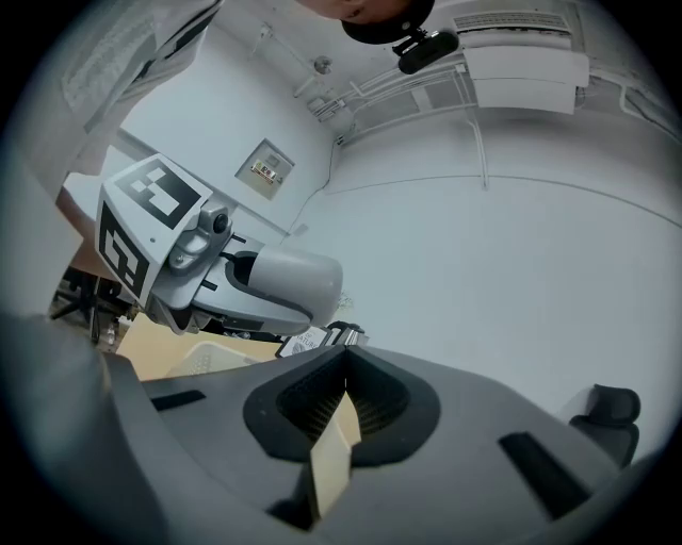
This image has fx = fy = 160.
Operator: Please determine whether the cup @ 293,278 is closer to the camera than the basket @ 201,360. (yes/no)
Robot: yes
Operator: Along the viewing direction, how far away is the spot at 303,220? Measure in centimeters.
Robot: around 182.4 cm
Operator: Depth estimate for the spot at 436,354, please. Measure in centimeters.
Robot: around 66.1 cm
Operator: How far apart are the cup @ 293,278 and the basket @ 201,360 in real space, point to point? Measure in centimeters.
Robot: around 27.9 cm
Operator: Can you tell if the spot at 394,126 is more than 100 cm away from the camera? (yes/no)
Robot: yes
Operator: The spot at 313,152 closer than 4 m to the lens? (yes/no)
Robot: yes
